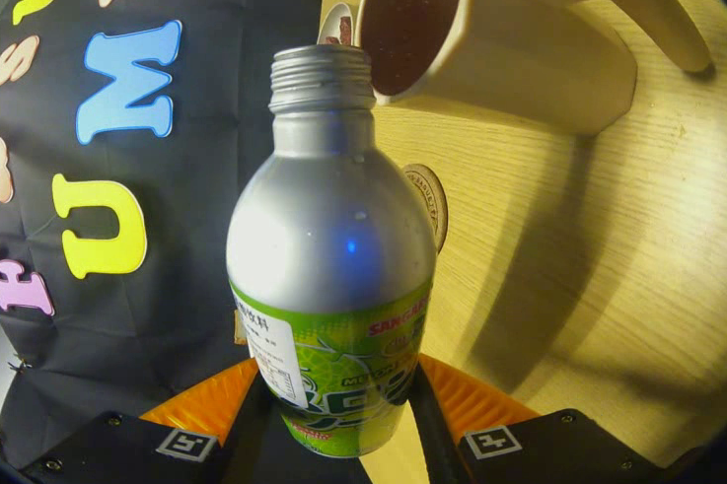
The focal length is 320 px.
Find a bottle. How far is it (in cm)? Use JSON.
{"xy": [329, 235], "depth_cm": 7.6}
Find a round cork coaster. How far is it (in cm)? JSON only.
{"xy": [417, 172], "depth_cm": 27.8}
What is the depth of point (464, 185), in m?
0.225
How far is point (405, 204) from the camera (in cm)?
8.6
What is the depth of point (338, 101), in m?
0.077
